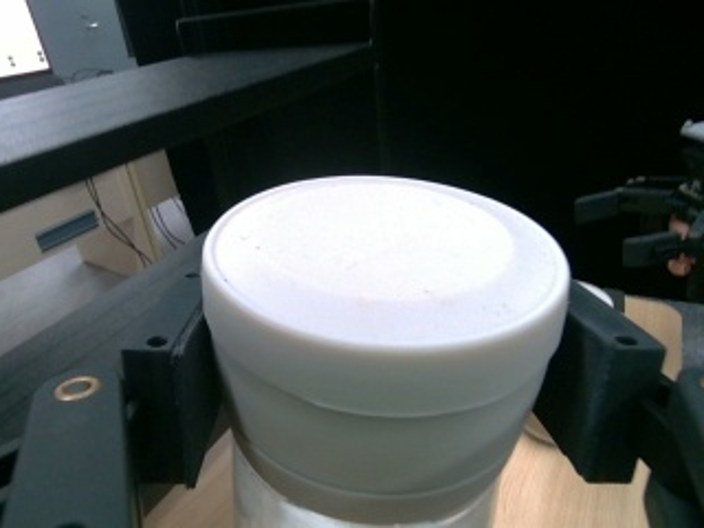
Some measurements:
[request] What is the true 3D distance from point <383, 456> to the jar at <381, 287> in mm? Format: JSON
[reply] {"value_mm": 23}
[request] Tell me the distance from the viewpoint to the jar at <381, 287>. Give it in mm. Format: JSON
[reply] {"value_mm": 66}
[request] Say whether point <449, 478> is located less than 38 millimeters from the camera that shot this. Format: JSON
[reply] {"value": false}
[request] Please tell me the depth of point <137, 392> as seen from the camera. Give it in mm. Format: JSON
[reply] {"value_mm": 68}
